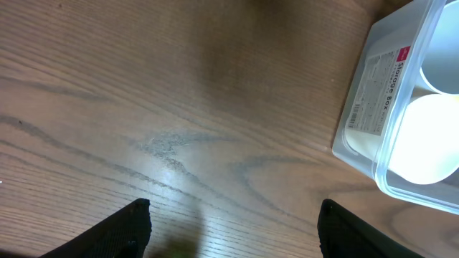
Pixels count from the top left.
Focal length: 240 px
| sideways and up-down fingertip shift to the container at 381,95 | 0.129 meters right, 0.011 meters up |
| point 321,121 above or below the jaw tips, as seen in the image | above |
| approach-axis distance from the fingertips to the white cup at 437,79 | 0.133 meters |
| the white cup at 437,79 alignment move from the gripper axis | 0.181 meters right, 0.023 meters up |
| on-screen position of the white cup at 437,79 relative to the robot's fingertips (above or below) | above |
